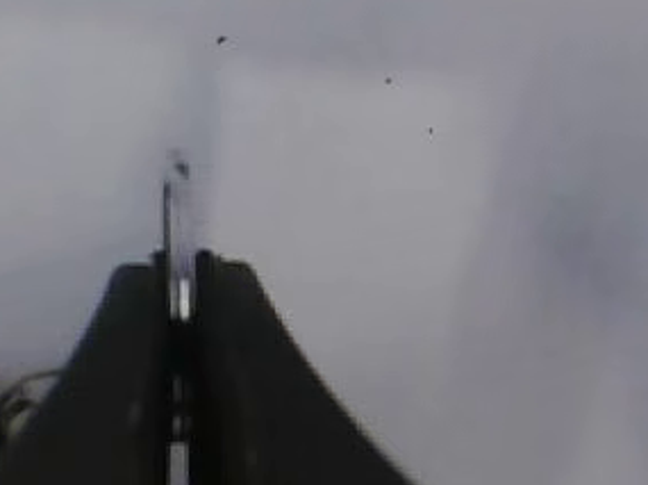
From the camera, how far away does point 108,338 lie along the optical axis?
9.8 centimetres

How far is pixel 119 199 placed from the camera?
228 millimetres

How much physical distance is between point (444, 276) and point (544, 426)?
3.3cm

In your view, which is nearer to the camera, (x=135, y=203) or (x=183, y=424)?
(x=183, y=424)

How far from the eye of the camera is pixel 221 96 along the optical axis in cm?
23.1

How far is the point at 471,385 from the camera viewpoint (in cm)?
22.6

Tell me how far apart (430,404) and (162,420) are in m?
0.139

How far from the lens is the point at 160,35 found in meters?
0.232

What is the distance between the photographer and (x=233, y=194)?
22.9cm

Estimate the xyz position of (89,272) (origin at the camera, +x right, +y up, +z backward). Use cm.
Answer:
(-4.8, -0.6, -22.7)

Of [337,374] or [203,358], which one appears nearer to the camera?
[203,358]

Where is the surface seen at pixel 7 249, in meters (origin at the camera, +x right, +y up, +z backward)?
(-0.065, -0.002, -0.227)

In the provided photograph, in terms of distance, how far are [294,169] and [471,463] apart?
6.5cm

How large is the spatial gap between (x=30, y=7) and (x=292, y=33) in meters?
0.057

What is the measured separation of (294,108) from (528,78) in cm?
4.8

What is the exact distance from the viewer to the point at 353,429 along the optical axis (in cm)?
8.9

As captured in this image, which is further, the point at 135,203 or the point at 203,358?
the point at 135,203

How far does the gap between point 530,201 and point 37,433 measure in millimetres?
160

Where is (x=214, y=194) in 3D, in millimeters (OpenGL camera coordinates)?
(-22, 10, -229)

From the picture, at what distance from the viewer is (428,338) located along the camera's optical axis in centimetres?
22.7

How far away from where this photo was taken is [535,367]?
226 millimetres
